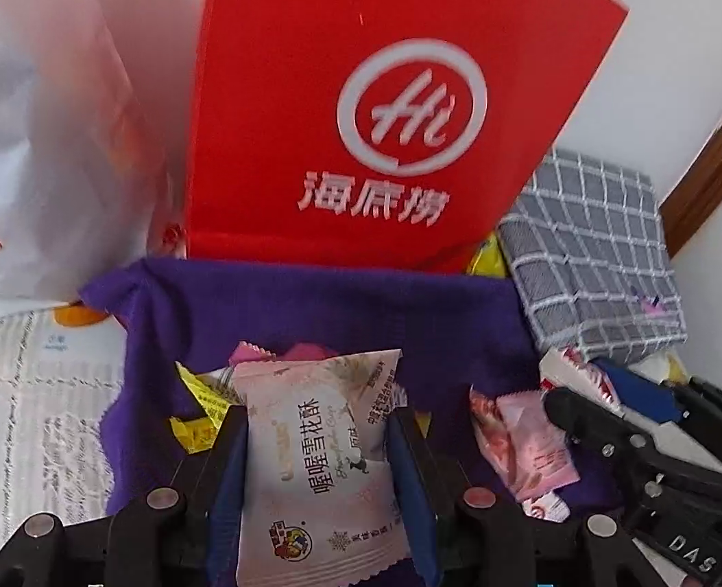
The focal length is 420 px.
> For this photo, is the surface at [343, 29] or the white-pink snack packet at [316, 473] closer to the camera?
The white-pink snack packet at [316, 473].
> Range to the purple cloth at [326, 308] in millimeters?
Roughly 289 millimeters.
> Distance from camera: which is greater, the surface at [153, 323] or the surface at [526, 36]?
The surface at [153, 323].
> distance from camera to the red paper bag at [381, 60] in millimeters?
Roughly 180 millimeters.
